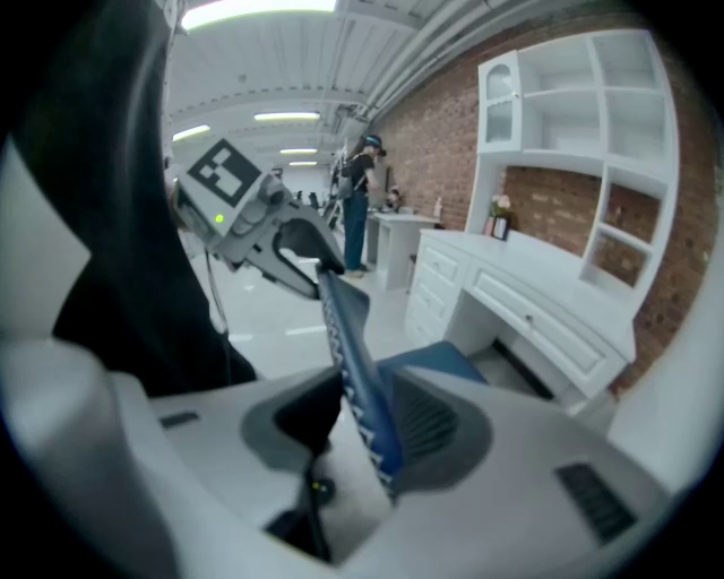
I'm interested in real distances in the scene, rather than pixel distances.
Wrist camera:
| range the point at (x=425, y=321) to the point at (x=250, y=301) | 1582 millimeters |
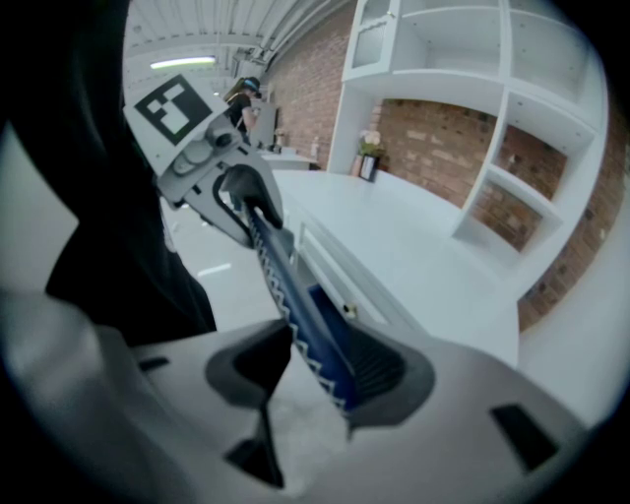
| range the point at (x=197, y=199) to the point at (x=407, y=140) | 958 millimeters |
